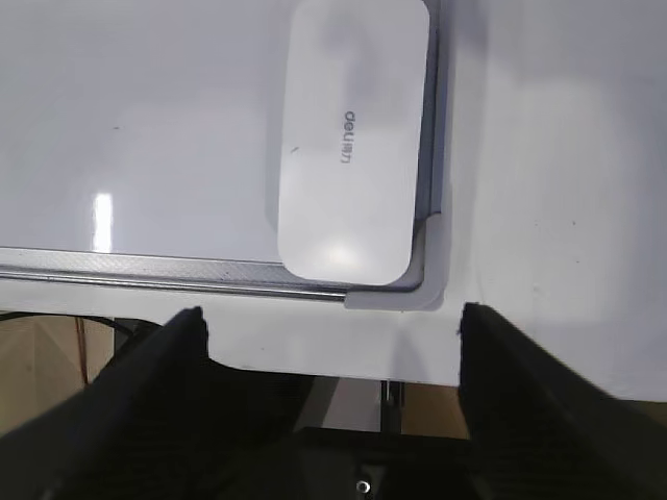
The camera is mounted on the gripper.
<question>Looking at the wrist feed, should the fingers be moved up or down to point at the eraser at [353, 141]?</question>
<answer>up</answer>
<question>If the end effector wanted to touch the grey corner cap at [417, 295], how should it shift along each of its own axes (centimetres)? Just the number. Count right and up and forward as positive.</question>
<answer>+4.3, -5.6, +10.8</answer>
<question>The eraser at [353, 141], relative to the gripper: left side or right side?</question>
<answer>right</answer>
